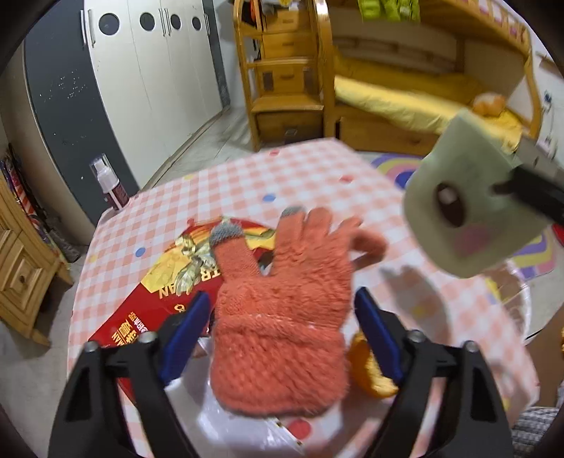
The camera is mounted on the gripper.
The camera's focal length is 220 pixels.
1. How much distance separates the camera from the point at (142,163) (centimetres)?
That's 104.4 cm.
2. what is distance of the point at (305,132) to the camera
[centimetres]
125.8 cm.
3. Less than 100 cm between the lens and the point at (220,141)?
No.
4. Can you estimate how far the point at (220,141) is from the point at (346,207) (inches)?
Straight line: 61.6 in.
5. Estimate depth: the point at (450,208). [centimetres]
9.9 cm, roughly.
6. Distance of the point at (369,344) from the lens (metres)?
Roughly 0.083 m.
